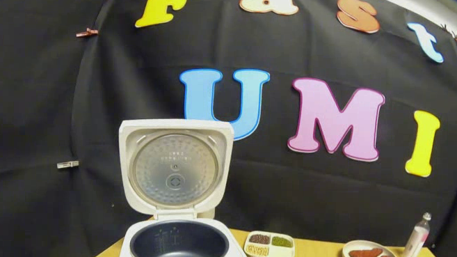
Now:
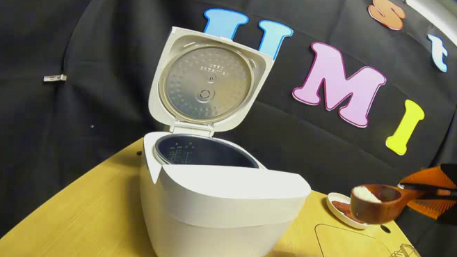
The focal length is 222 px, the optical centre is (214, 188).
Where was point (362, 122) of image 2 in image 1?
[371, 155]
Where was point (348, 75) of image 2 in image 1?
[341, 106]
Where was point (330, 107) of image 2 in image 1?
[332, 149]
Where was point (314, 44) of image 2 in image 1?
[296, 82]
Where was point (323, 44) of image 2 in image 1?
[305, 79]
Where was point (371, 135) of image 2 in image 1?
[387, 165]
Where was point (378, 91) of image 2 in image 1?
[379, 114]
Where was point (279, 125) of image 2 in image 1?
[285, 181]
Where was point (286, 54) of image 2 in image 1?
[270, 102]
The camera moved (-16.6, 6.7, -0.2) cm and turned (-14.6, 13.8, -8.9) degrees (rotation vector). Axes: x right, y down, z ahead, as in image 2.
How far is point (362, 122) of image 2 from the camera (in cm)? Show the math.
Match in image 1: (371, 155)
Lens distortion: too large to triangulate
Estimated depth ≈ 72.0 cm
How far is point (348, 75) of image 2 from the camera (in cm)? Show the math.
Match in image 1: (341, 106)
Lens distortion: too large to triangulate
Estimated depth ≈ 63.8 cm
